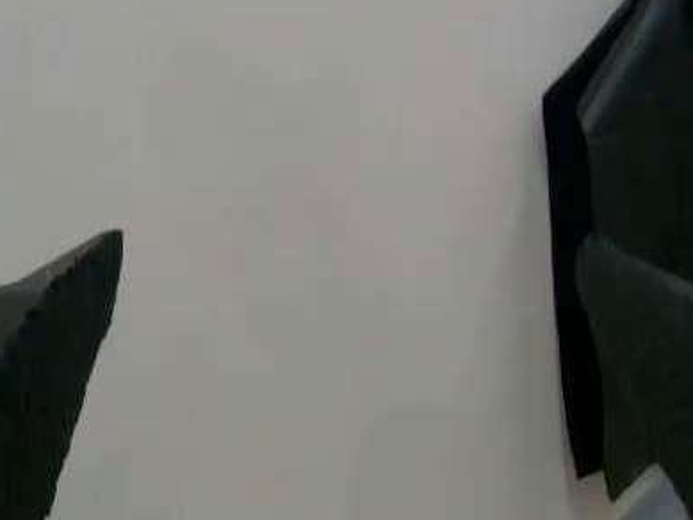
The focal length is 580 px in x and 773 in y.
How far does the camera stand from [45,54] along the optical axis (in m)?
0.445

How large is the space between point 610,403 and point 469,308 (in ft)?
0.419

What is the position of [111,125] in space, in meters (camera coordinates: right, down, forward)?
(-0.193, -0.083, 0.459)

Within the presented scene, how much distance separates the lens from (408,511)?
53.5 cm

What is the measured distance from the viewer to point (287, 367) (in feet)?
1.650

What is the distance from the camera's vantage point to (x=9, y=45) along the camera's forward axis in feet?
1.440

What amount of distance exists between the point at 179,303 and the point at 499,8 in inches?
13.35

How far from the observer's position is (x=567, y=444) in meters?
0.562

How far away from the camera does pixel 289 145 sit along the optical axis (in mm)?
489

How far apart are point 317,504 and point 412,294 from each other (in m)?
0.164

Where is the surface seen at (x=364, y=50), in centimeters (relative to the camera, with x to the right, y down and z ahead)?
(1.5, -13.4, 49.6)

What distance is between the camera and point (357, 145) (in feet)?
1.644

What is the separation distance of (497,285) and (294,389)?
196mm

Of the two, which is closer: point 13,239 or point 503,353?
point 13,239

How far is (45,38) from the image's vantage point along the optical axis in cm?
44.4

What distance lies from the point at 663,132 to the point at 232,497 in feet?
1.450

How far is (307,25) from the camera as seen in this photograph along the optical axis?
19.11 inches

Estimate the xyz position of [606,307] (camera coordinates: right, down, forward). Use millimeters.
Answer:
(52, 7, 120)

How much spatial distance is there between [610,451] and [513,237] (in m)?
0.158

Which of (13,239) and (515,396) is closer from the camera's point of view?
(13,239)
